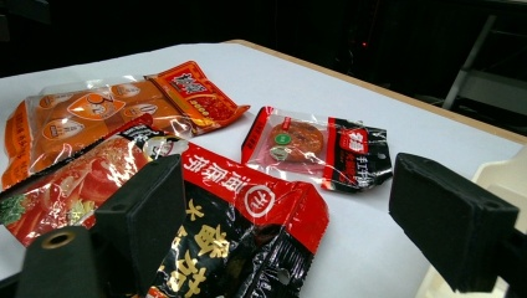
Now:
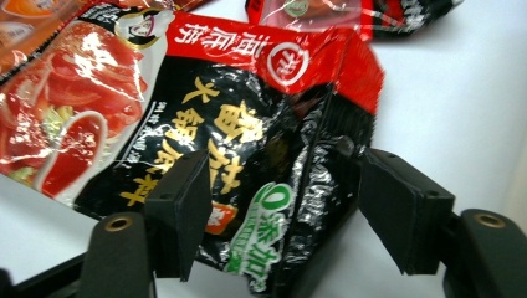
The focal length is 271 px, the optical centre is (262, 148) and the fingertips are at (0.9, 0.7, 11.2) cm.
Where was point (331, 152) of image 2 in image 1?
[271, 280]
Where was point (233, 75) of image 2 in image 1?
[217, 203]
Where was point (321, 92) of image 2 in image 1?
[275, 231]
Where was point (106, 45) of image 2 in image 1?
[133, 158]
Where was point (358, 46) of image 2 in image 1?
[312, 199]
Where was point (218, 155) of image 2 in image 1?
[190, 264]
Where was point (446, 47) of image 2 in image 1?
[383, 207]
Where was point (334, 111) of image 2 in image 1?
[282, 247]
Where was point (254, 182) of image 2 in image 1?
[211, 293]
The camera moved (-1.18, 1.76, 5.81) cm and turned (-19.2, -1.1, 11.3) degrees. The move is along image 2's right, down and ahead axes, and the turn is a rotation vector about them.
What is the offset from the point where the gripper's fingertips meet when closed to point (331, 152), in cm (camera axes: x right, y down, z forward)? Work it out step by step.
Match in image 1: (271, 280)
Lens distortion: small
Corrected for the turn = (271, 280) rotated by (19.2, 1.1, -11.3) degrees = (290, 177)
Shift in x = 290 - 331 = -41 px
Pixels from centre = 290 - 262 = 28 px
Depth = (focal length * move right - pixels from centre * move ahead) / shift = (271 * (-1.18) - 28 * 5.81) / (-41) = (-319.78 - 162.68) / (-41) = -482.46 / (-41) = 11.8 cm
Right of the camera = (x - centre x) * depth / focal length = (331 - 262) * 11.8 / 271 = 3.0 cm
Down from the camera = (y - centre y) * depth / focal length = (152 - 148) * 11.8 / 271 = 0.2 cm
From the fingertips = (right, down, depth) - fingertips = (3.0, 0.2, 11.8) - (0.9, 0.7, 11.2) = (2.1, -0.5, 0.6) cm
Between the fingers? maybe
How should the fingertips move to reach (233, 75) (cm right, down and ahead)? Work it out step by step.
Match in image 1: (217, 203)
Lens distortion: small
Corrected for the turn = (217, 203) rotated by (19.2, 1.1, -11.3) degrees = (226, 119)
Shift in y = 119 - 75 = 44 px
Pixels from centre = 119 - 148 = -29 px
Depth = (focal length * move down - pixels from centre * move ahead) / shift = (271 * 1.76 - (-29) * 5.81) / 44 = (476.96 - (-168.49)) / 44 = 645.45 / 44 = 14.7 cm
Right of the camera = (x - centre x) * depth / focal length = (233 - 262) * 14.7 / 271 = -1.6 cm
Down from the camera = (y - centre y) * depth / focal length = (75 - 148) * 14.7 / 271 = -4.0 cm
From the fingertips = (right, down, depth) - fingertips = (-1.6, -4.0, 14.7) - (0.9, 0.7, 11.2) = (-2.5, -4.7, 3.5) cm
Between the fingers? no
